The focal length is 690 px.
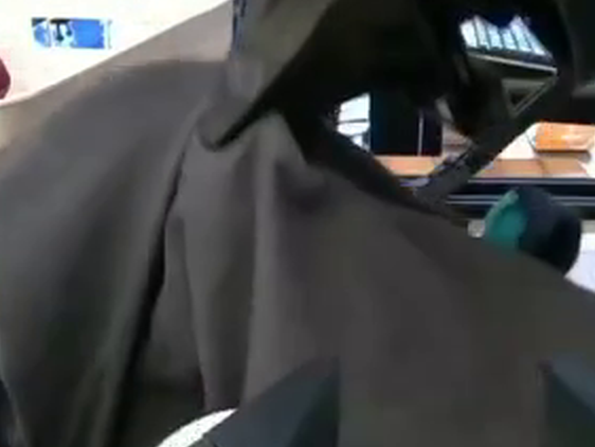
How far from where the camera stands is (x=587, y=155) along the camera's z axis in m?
0.828

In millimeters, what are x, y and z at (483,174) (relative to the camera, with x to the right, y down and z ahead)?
(213, -55, 769)

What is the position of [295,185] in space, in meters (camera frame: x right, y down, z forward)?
(0.000, -0.013, 0.245)

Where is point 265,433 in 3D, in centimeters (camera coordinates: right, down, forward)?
(-0.3, 2.3, 7.6)

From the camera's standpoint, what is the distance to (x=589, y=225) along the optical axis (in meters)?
0.688

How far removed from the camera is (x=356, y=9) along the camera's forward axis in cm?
21.2

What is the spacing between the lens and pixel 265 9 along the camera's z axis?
22.4cm

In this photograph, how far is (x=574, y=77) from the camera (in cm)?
19.9

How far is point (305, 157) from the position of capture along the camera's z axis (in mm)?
248

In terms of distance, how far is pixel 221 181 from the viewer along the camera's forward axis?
0.246m

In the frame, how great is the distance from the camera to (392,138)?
3.235 ft

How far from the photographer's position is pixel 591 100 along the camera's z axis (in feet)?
2.864
